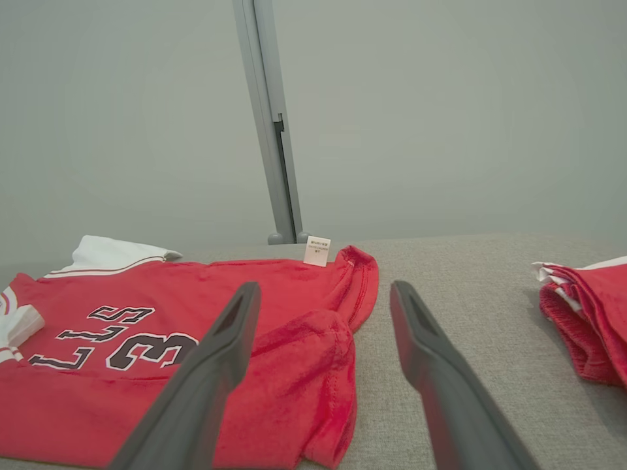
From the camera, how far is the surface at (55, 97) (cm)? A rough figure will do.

72

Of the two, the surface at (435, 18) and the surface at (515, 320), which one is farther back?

surface at (435, 18)

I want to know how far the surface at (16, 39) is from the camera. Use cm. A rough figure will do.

68

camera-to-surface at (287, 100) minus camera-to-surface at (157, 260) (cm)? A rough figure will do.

26

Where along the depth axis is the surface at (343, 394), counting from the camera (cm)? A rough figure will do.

19

